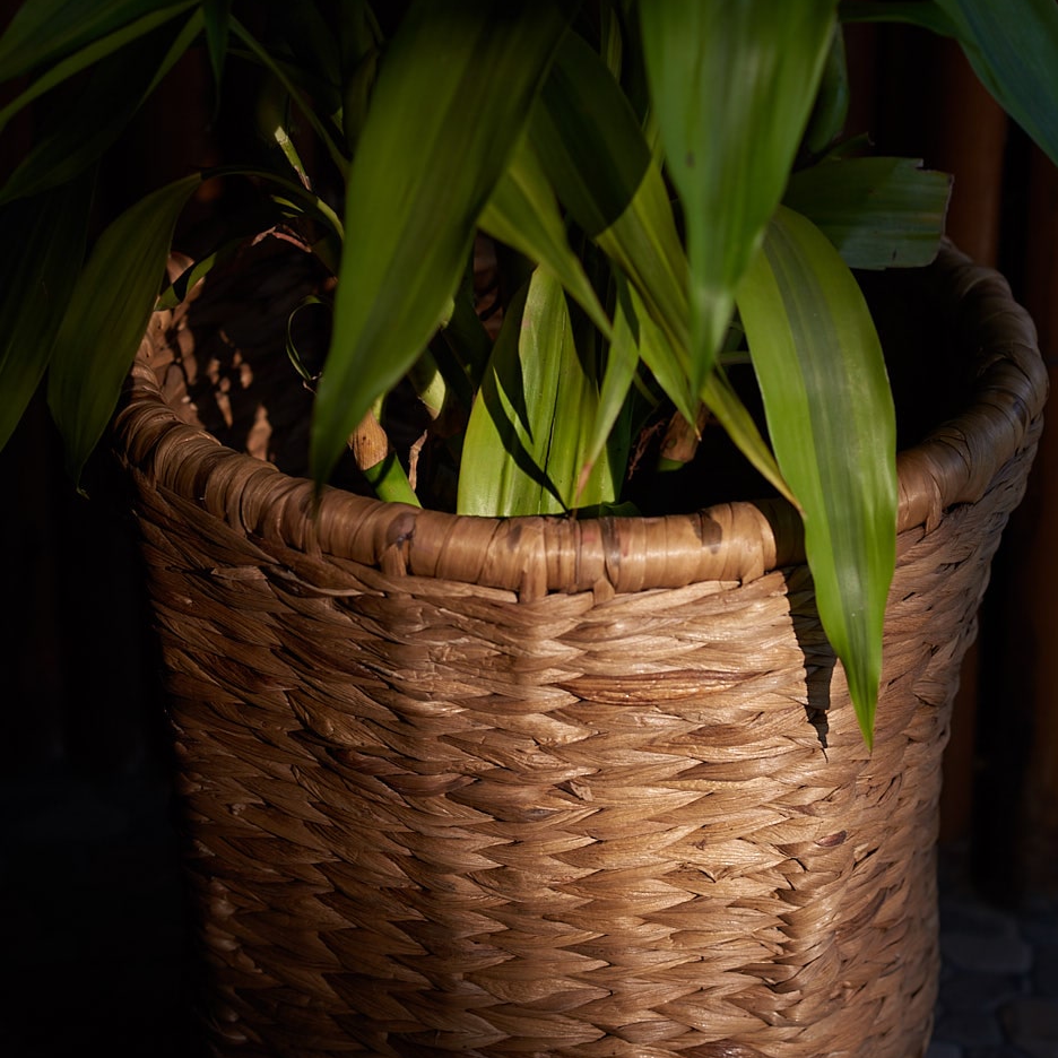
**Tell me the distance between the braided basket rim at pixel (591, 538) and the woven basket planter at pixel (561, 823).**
Roughly 4.7 in in a straight line.

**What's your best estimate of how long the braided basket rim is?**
It's 12.3 in long.

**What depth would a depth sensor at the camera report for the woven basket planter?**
It's 39.3 in away.

